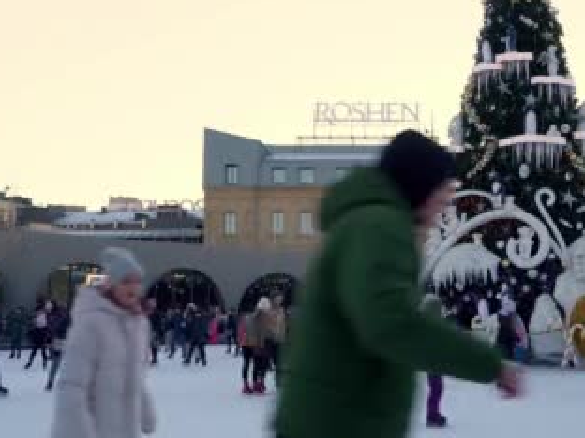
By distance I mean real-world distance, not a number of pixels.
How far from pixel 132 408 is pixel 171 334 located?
24.0m

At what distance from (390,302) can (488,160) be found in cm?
2092

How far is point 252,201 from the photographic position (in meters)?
54.4

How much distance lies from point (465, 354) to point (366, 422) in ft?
0.97

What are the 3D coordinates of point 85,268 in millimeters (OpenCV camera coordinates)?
(-8364, 2013, 42420)

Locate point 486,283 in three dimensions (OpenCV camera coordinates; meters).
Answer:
(4.15, 1.39, 21.81)

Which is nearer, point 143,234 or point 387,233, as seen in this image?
point 387,233

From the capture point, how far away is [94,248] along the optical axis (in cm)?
4147

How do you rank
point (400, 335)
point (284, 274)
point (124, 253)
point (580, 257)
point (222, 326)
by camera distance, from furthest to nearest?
point (284, 274)
point (222, 326)
point (580, 257)
point (124, 253)
point (400, 335)

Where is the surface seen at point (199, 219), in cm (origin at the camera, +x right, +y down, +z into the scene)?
(-548, 6, 6161)

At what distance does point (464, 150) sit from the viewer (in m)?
23.3

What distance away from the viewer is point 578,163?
2242 centimetres

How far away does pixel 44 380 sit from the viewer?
19.1m

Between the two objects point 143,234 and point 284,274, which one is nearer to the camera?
point 284,274

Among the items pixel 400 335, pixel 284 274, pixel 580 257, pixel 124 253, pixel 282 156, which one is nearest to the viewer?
pixel 400 335

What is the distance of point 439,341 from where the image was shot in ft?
7.47

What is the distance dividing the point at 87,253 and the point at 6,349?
942 centimetres

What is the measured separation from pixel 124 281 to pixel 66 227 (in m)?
64.4

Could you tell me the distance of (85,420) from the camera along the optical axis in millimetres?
4329

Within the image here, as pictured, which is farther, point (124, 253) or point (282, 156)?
point (282, 156)

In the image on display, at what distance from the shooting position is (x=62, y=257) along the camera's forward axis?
40767 mm

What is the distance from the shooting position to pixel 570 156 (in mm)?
22309

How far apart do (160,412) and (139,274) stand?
8415 mm
